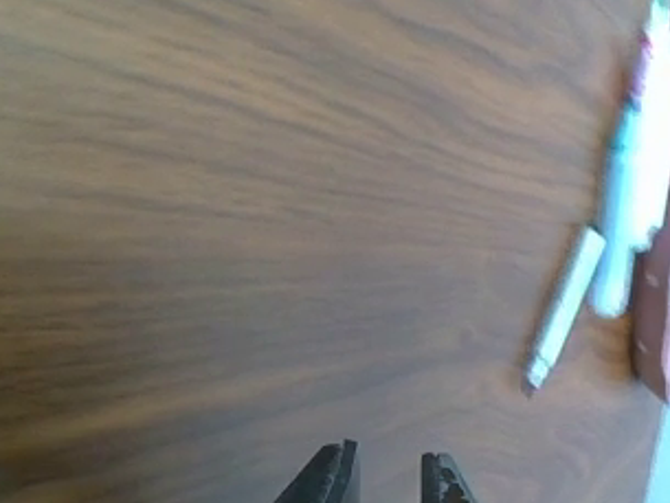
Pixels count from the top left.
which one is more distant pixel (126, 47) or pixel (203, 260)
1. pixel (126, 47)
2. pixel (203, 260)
2
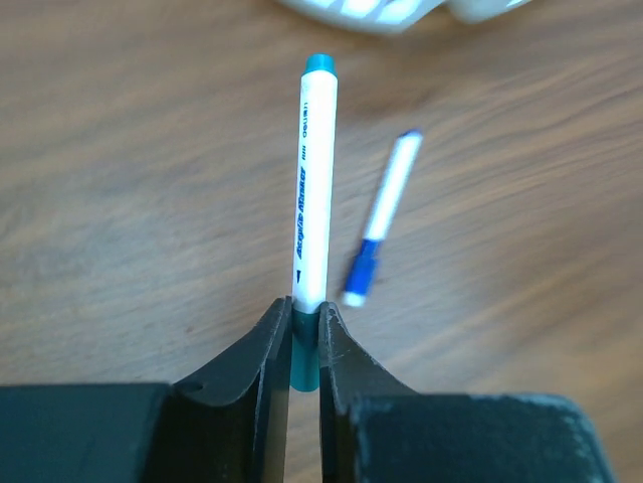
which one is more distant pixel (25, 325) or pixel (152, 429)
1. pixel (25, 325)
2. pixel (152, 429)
1
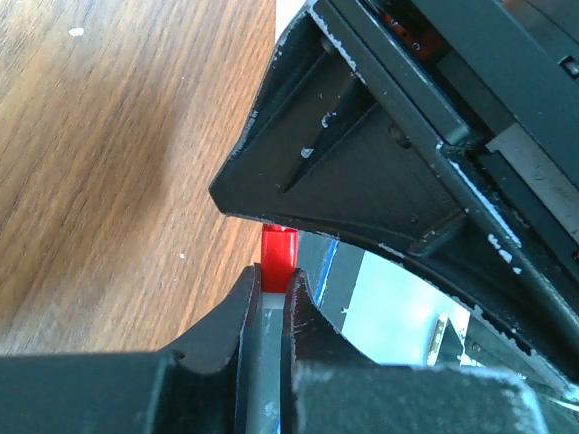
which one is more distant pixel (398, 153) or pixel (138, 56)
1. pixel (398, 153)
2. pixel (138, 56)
2
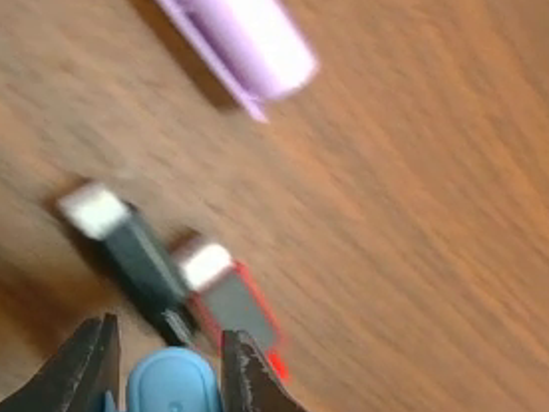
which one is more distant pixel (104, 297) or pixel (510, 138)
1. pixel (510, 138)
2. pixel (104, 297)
1
